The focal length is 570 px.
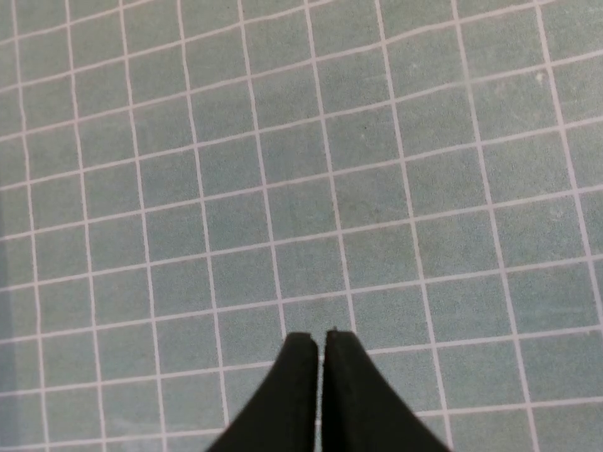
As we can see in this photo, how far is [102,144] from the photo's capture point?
1.399 feet

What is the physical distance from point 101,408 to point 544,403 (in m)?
0.292

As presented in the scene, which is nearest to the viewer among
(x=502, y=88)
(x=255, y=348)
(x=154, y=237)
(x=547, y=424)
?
(x=547, y=424)

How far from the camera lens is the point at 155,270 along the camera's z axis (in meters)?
0.402

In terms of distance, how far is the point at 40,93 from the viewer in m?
0.447

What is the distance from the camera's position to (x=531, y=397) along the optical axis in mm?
326

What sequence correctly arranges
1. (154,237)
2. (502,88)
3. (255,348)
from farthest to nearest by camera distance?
(154,237)
(255,348)
(502,88)

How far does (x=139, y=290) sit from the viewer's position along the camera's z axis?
0.404 meters

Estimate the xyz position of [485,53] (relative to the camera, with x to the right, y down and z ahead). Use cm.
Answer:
(11.4, -10.8, 35.5)

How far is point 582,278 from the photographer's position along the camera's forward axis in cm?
32.6

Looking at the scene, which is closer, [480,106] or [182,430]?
[480,106]

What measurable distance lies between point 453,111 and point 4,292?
0.352 m

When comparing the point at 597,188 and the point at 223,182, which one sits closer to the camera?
the point at 597,188

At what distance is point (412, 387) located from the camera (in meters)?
0.345

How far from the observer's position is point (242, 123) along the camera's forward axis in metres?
0.397

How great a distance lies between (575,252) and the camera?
32.8cm

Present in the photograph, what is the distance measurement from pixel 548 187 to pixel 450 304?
9.0cm

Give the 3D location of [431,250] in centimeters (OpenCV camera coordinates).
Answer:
(8.1, 1.5, 35.1)

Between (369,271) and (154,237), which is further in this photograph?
(154,237)

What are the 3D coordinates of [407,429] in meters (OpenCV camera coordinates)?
(0.015, 0.028, 0.079)

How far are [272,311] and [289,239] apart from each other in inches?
1.93

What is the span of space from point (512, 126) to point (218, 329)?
230 millimetres

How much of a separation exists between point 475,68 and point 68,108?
29.9 cm
